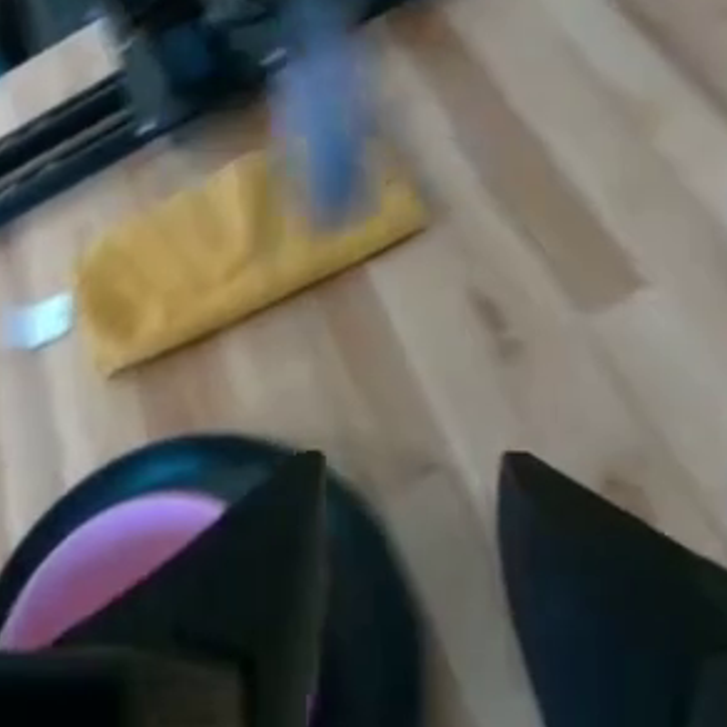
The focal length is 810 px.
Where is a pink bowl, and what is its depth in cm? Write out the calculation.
Location: (110, 553)
Opposite edges: (1, 630), (198, 491)
Span in the image = sqrt((198 - 1)**2 + (630 - 491)**2) = 241 px
Physical span ~ 11.0 cm
Distance from the camera = focal length * physical span / span in the image = 810 * 11.0 / 241 = 37.0 cm
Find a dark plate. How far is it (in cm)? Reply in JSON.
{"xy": [215, 461], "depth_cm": 44.5}
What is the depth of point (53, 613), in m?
0.368
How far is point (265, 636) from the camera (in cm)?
6.1
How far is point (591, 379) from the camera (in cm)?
41.0
